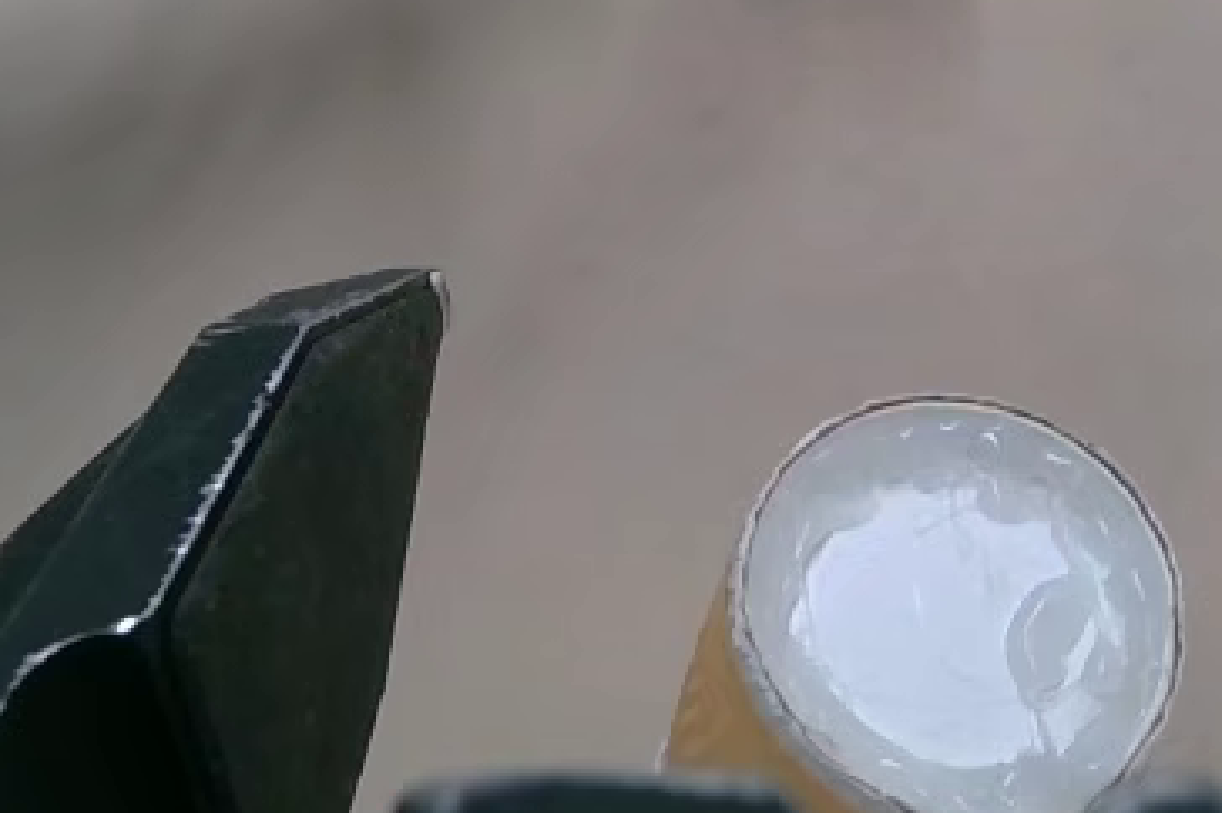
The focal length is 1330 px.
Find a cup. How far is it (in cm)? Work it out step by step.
Pixel: (958, 609)
Endpoints: (784, 471), (1138, 754)
Size in pixels = sqrt((1138 - 784)^2 + (754 - 471)^2) = 453 px
Actual size ≈ 5.0 cm
Depth = focal length * actual size / size in pixels = 1330 * 5.0 / 453 = 14.7 cm
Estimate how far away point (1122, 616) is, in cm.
15.2
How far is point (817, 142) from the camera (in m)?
0.323
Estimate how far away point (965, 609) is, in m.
0.152
